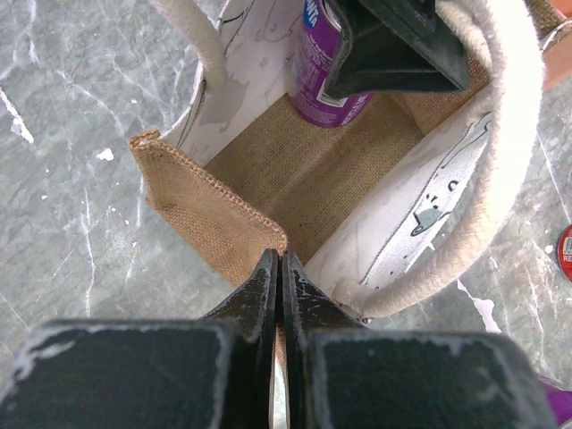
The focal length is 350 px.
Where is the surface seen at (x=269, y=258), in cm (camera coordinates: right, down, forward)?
(-0.6, 1.5, 12.6)

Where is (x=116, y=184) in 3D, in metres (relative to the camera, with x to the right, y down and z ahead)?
(-0.145, -0.028, 0.300)

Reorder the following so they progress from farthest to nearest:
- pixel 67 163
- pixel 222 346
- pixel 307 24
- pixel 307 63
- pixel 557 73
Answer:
pixel 67 163
pixel 557 73
pixel 307 63
pixel 307 24
pixel 222 346

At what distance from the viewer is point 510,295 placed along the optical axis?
0.990 feet

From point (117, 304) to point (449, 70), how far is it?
11.31 inches

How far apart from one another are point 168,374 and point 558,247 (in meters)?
0.373

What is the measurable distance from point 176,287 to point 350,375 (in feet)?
0.926

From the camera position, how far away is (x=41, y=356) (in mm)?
33

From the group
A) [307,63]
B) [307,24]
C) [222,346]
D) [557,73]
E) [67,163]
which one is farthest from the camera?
[67,163]

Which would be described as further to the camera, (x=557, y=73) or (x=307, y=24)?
(x=557, y=73)

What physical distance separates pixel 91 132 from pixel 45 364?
1.051ft

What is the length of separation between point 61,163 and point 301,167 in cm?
20.8

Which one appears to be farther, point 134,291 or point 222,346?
point 134,291

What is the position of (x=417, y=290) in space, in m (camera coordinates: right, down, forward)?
(0.045, 0.025, 0.117)

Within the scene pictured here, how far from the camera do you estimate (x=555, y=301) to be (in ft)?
0.992

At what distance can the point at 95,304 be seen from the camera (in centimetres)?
29.0

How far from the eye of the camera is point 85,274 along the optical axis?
292 mm

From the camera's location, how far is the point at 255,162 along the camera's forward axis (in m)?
0.301

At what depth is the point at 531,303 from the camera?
30.2 centimetres

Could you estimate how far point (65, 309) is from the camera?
0.288 m

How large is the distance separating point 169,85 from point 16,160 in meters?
0.146

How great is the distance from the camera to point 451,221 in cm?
30.5

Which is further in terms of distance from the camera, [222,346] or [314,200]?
[314,200]
